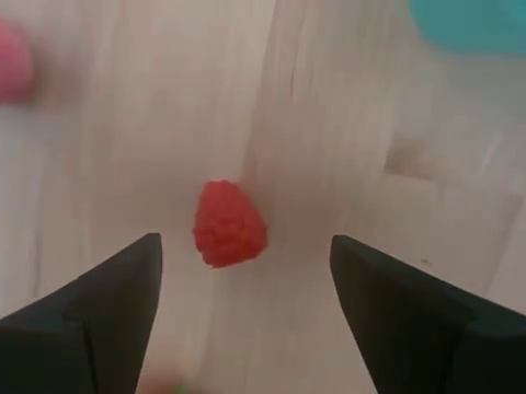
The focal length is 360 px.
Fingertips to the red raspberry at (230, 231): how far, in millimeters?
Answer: 10 mm.
